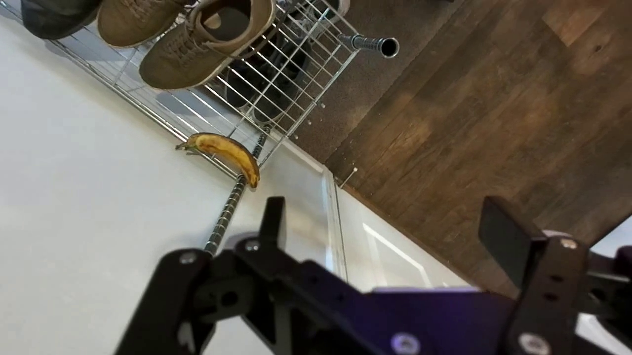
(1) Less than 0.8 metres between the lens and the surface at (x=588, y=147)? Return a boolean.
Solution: False
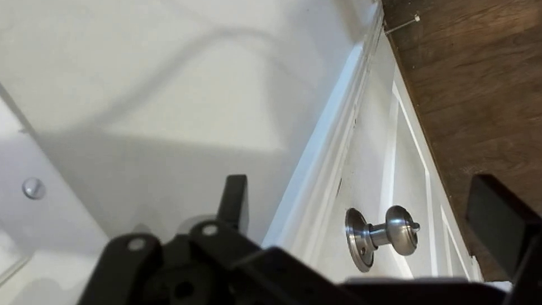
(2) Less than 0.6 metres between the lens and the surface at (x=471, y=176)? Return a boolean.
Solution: False
